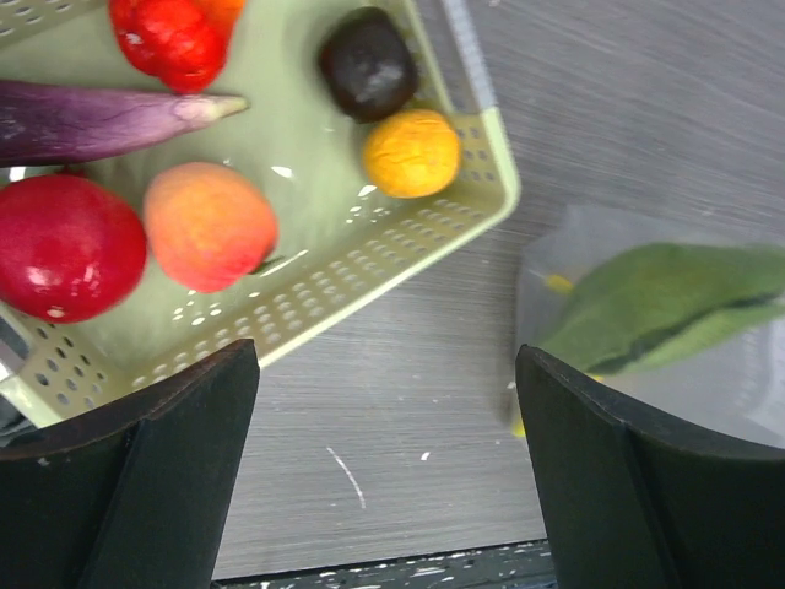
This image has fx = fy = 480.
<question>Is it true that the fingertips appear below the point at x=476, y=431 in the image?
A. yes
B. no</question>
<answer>B</answer>
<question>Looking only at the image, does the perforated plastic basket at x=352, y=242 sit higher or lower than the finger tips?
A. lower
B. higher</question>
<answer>B</answer>
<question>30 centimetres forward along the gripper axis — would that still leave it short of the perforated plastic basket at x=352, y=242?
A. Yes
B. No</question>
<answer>B</answer>
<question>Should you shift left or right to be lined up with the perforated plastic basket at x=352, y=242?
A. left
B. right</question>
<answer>A</answer>
